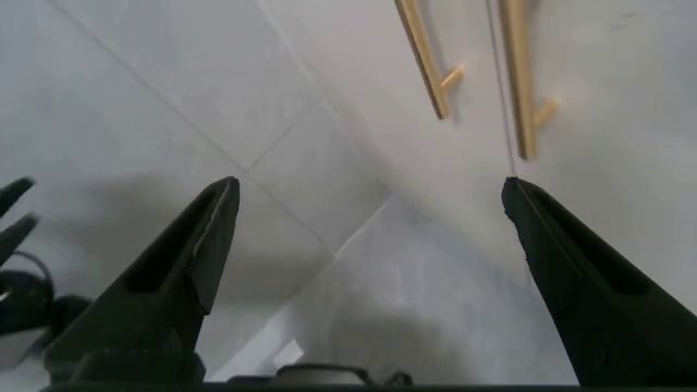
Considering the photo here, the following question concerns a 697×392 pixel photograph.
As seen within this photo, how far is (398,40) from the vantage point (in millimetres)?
321

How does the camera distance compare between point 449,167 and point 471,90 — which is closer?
point 471,90

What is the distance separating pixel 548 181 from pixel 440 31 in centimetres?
16.4

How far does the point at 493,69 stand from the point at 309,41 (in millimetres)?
311

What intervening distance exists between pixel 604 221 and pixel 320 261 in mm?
720

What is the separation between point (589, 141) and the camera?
239 millimetres

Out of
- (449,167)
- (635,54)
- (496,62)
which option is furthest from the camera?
(449,167)

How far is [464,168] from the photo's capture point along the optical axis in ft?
1.423

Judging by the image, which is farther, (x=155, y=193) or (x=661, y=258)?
(x=155, y=193)

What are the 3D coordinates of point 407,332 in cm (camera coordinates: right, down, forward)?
(13.3, 29.9, 77.0)

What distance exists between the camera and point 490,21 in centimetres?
23.0

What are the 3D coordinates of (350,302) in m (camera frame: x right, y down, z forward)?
(0.010, 0.263, 0.870)

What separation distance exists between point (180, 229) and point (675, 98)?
0.226 meters

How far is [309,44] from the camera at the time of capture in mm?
507

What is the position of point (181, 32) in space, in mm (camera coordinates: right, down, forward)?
(-235, -231, 508)

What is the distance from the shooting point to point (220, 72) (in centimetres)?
56.6

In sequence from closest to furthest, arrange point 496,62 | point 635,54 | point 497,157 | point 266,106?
point 635,54 → point 496,62 → point 497,157 → point 266,106

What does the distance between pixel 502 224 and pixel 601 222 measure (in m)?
0.183

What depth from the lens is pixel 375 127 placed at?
23.04 inches

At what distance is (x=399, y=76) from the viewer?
1.234 ft

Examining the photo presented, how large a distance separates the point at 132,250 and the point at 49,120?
26.5cm

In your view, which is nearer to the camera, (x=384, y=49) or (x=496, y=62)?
(x=496, y=62)

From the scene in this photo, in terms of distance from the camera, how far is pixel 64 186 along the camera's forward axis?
54.0 centimetres
